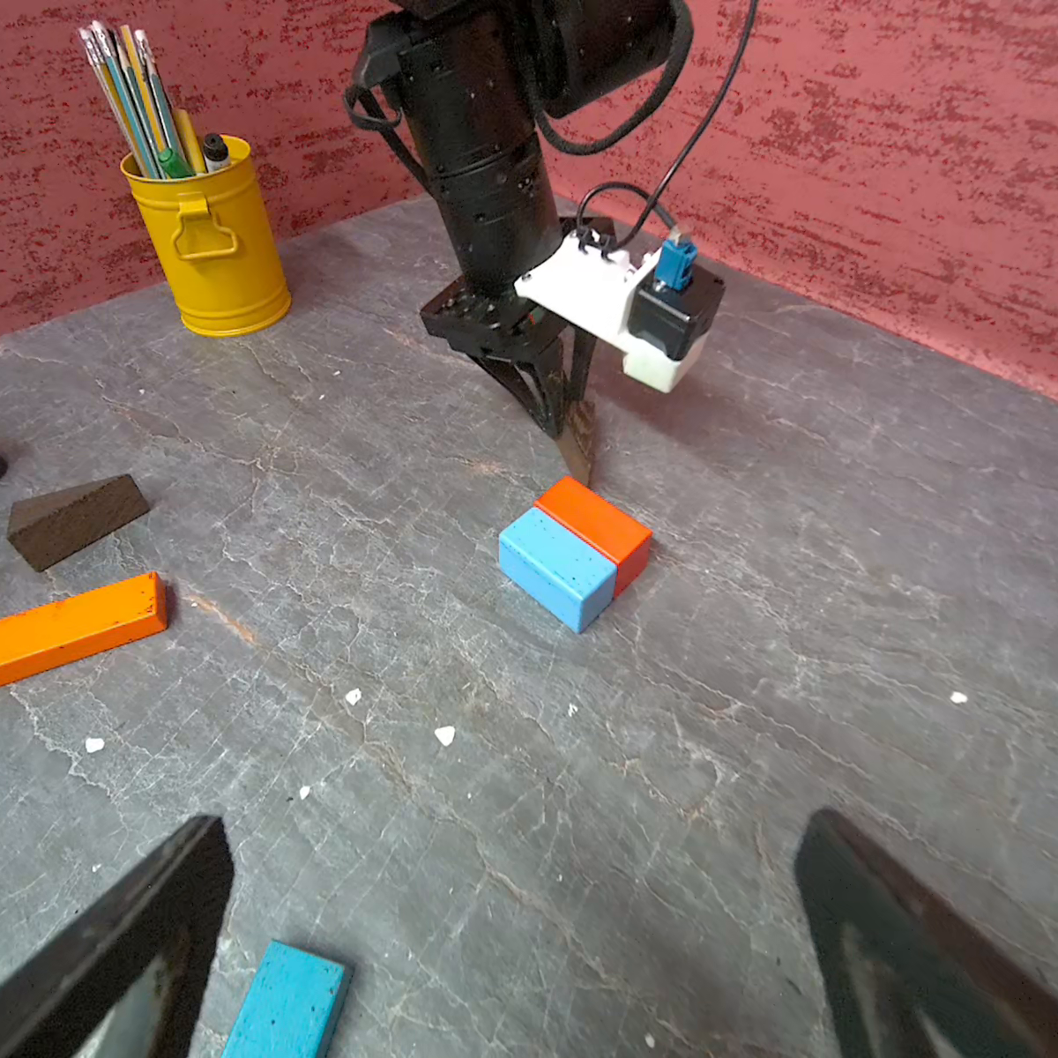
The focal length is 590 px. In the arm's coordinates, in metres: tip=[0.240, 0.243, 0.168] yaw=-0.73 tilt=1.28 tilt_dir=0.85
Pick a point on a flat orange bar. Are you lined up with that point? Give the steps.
Flat orange bar: pixel (60, 633)
Where the gripper would land if it went straight down: (515, 1034)
Gap right in the image ~ -0.223 m
Gap up in the image ~ 0.140 m
Image right, in the arm's axes = (cos(yaw), sin(yaw)) = (cos(-0.73), sin(-0.73)) = (0.745, -0.667)
Image up, in the arm's axes = (-sin(yaw), cos(yaw)) = (0.667, 0.745)
Move = gap right * image right + gap up * image up = -0.223 * (0.745, -0.667) + 0.140 * (0.667, 0.745) = (-0.073, 0.253) m
Target = tip + move = (0.240, 0.243) + (-0.073, 0.253) = (0.167, 0.496) m
Distance to move = sqrt((-0.073)**2 + 0.253**2) = 0.263 m
Lined up (within 0.02 m)? 0.263 >= 0.02, so no
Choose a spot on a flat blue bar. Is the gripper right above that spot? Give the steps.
Flat blue bar: pixel (292, 1003)
Where the gripper would land if it went straight down: (515, 1034)
Gap right in the image ~ -0.074 m
Gap up in the image ~ 0.005 m
Image right, in the arm's axes = (cos(yaw), sin(yaw)) = (cos(-0.73), sin(-0.73)) = (0.745, -0.667)
Image up, in the arm's axes = (-sin(yaw), cos(yaw)) = (0.667, 0.745)
Move = gap right * image right + gap up * image up = -0.074 * (0.745, -0.667) + 0.005 * (0.667, 0.745) = (-0.052, 0.053) m
Target = tip + move = (0.240, 0.243) + (-0.052, 0.053) = (0.188, 0.296) m
Distance to move = sqrt((-0.052)**2 + 0.053**2) = 0.074 m
Lined up (within 0.02 m)? 0.074 >= 0.02, so no
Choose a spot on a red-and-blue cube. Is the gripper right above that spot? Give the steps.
Red-and-blue cube: pixel (575, 553)
Where the gripper would land if it went straight down: (515, 1034)
Gap right in the image ~ 0.032 m
Gap up in the image ~ 0.174 m
Image right, in the arm's axes = (cos(yaw), sin(yaw)) = (cos(-0.73), sin(-0.73)) = (0.745, -0.667)
Image up, in the arm's axes = (-sin(yaw), cos(yaw)) = (0.667, 0.745)
Move = gap right * image right + gap up * image up = 0.032 * (0.745, -0.667) + 0.174 * (0.667, 0.745) = (0.140, 0.108) m
Target = tip + move = (0.240, 0.243) + (0.140, 0.108) = (0.380, 0.351) m
Distance to move = sqrt(0.140**2 + 0.108**2) = 0.177 m
Lined up (within 0.02 m)? 0.177 >= 0.02, so no
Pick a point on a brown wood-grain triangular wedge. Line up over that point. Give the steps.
Brown wood-grain triangular wedge: pixel (578, 445)
Where the gripper would land if it went straight down: (515, 1034)
Gap right in the image ~ 0.042 m
Gap up in the image ~ 0.270 m
Image right, in the arm's axes = (cos(yaw), sin(yaw)) = (cos(-0.73), sin(-0.73)) = (0.745, -0.667)
Image up, in the arm's axes = (-sin(yaw), cos(yaw)) = (0.667, 0.745)
Move = gap right * image right + gap up * image up = 0.042 * (0.745, -0.667) + 0.270 * (0.667, 0.745) = (0.211, 0.173) m
Target = tip + move = (0.240, 0.243) + (0.211, 0.173) = (0.451, 0.416) m
Distance to move = sqrt(0.211**2 + 0.173**2) = 0.273 m
Already lined up (within 0.02 m)? 0.273 >= 0.02, so no
